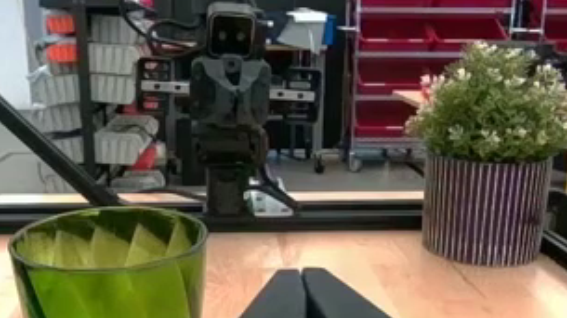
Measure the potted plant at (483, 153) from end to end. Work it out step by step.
Physical size ≈ 23.1 cm
Opposite edges: (450, 257), (517, 50)
Apparent size = √((517 - 450)² + (257 - 50)²) = 218 px
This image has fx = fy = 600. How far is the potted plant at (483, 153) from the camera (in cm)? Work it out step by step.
Depth = focal length · physical size / apparent size = 600 · 23.1 / 218 = 63.6 cm
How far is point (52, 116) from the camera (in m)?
2.711
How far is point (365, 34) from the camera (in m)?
4.044
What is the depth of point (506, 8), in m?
3.869
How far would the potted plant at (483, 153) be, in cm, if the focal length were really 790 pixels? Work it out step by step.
Depth = focal length · physical size / apparent size = 790 · 23.1 / 218 = 83.7 cm
